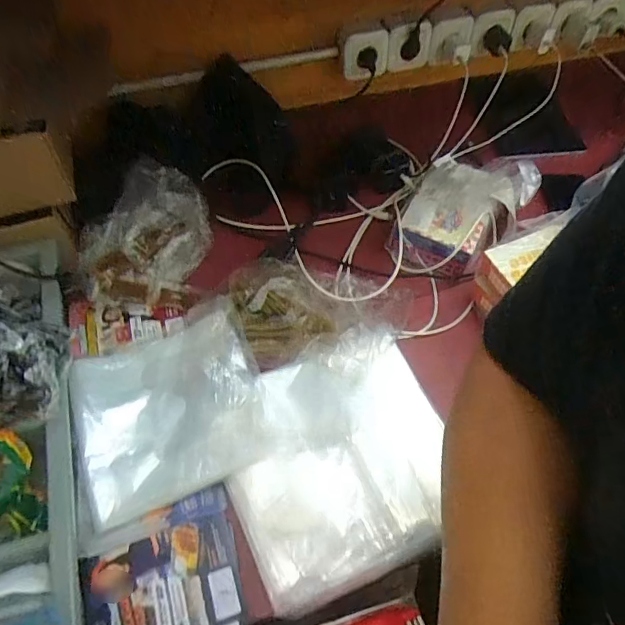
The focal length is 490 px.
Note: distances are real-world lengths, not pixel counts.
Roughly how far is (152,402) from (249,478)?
0.15 meters

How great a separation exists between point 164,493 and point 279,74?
0.69m

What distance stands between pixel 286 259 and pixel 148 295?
0.636 ft

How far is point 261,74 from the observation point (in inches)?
32.75

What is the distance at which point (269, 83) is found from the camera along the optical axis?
85.5 centimetres

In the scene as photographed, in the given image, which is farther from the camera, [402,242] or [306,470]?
[402,242]

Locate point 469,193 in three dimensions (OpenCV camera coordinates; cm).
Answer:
(21.4, -16.2, 67.1)

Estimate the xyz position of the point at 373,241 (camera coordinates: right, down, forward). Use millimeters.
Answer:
(92, -106, 740)

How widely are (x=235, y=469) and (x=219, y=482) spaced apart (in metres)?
0.02

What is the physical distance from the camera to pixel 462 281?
0.71 meters

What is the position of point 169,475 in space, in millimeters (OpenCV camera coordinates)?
(-155, 177, 535)

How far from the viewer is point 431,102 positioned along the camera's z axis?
3.459ft

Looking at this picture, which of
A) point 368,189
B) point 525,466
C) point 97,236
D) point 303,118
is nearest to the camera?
point 525,466

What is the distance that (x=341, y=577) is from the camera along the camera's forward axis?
0.48 metres

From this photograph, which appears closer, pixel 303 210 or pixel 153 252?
pixel 153 252

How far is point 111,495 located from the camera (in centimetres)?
52.2

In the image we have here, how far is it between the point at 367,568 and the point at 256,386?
8.67 inches

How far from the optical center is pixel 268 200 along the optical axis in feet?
2.48

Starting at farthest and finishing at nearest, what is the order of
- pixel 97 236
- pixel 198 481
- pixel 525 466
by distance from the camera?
pixel 97 236
pixel 198 481
pixel 525 466

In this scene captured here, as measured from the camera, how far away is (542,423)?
299 millimetres

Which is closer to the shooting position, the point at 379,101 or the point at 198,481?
the point at 198,481

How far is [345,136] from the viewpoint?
1035 millimetres

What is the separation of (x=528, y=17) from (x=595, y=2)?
0.14 meters
